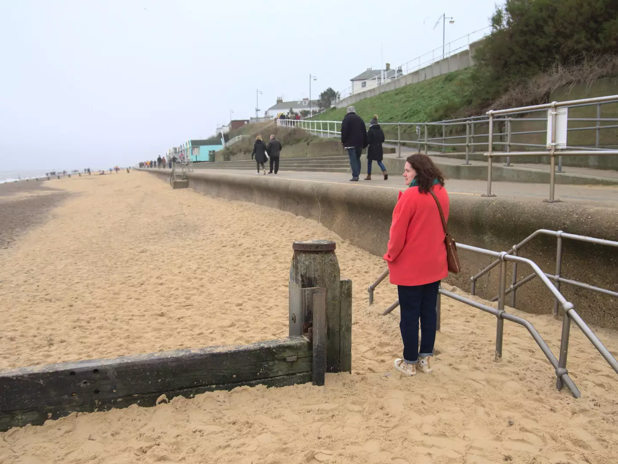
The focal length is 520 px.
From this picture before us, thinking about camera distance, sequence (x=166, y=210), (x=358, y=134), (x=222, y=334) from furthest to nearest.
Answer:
(x=166, y=210), (x=358, y=134), (x=222, y=334)

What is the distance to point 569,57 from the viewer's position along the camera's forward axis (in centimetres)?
1441

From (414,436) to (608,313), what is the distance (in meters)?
2.65

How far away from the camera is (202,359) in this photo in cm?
360

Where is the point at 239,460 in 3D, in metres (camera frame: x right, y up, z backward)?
(-0.40, -1.33, -3.01)

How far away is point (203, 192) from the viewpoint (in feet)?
77.5

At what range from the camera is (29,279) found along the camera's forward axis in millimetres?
8695

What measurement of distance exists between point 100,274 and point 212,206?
336 inches

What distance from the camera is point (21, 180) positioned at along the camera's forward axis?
65.4 m

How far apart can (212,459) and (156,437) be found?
18.1 inches

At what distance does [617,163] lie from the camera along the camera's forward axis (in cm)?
1065

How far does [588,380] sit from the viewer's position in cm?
378

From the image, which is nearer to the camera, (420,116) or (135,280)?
(135,280)

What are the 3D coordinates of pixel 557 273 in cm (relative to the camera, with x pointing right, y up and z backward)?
(238, -39, -496)

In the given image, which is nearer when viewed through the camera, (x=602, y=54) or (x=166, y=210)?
(x=602, y=54)

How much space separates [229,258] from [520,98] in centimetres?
1021

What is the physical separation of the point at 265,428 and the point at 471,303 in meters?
2.07

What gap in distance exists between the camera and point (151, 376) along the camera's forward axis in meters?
3.50

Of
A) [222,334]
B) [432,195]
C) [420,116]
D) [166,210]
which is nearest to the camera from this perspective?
[432,195]

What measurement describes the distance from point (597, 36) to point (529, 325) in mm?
12870

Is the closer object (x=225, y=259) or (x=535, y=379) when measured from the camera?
(x=535, y=379)

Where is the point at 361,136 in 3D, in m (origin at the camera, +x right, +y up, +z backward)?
(1.20, 2.20, -11.91)

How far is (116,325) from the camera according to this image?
603 centimetres
